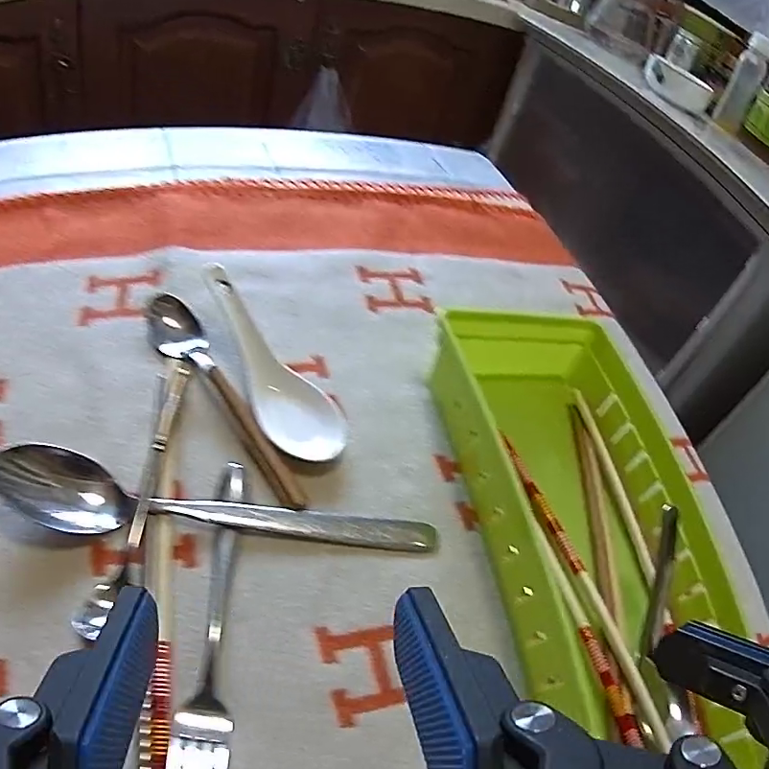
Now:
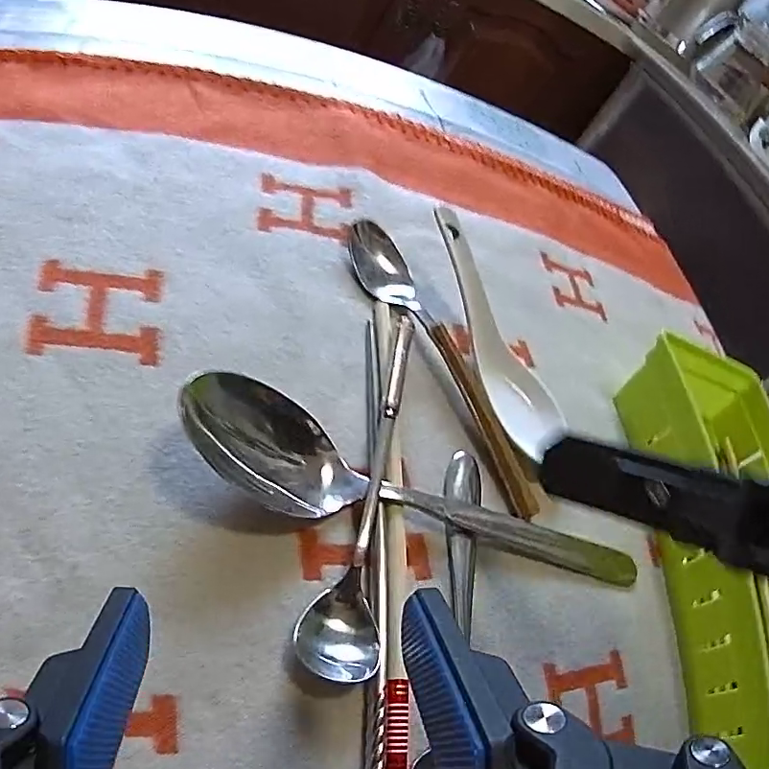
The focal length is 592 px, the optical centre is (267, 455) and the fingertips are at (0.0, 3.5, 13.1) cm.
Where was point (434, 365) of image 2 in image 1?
[214, 399]
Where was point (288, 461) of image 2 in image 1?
[72, 497]
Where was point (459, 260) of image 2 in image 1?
[230, 308]
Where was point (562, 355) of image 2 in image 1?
[367, 357]
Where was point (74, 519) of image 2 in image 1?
out of view
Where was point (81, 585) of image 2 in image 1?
out of view
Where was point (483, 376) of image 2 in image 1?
[255, 398]
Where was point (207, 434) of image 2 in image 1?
[8, 489]
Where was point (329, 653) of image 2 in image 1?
[98, 624]
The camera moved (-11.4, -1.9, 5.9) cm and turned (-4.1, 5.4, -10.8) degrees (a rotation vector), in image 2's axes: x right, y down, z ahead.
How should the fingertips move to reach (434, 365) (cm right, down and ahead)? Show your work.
Same point in image 1: (214, 399)
Lens distortion: small
Without the rotation = (214, 399) rotated by (4.1, -5.4, 10.8) degrees = (172, 341)
Shift in x = 172 − 434 = -262 px
Pixels from centre = 172 − 267 = -95 px
Depth = (focal length × move right − pixels from centre × move ahead) ÷ shift = (592 × (-11.4) − (-95) × 5.9) ÷ (-262) = (-6748.8 − (-560.5)) ÷ (-262) = -6188.3 ÷ (-262) = 23.6 cm
Right of the camera ≈ 6.9 cm
Down from the camera ≈ -3.7 cm
From the fingertips = (right, down, depth) − fingertips = (6.9, -3.7, 23.6) − (0.0, 3.5, 13.1) = (6.9, -7.2, 10.5) cm
Would closing now pinch that exact spot? no
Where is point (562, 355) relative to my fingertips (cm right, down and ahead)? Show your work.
Same point in image 1: (367, 357)
Lens distortion: too large to triangulate
Depth ≈ 27.2 cm
Right of the camera ≈ 15.1 cm
Down from the camera ≈ -5.1 cm
From the fingertips = (right, down, depth) − fingertips = (15.1, -5.1, 27.2) − (0.0, 3.5, 13.1) = (15.1, -8.6, 14.1) cm
Would closing now pinch that exact spot? no
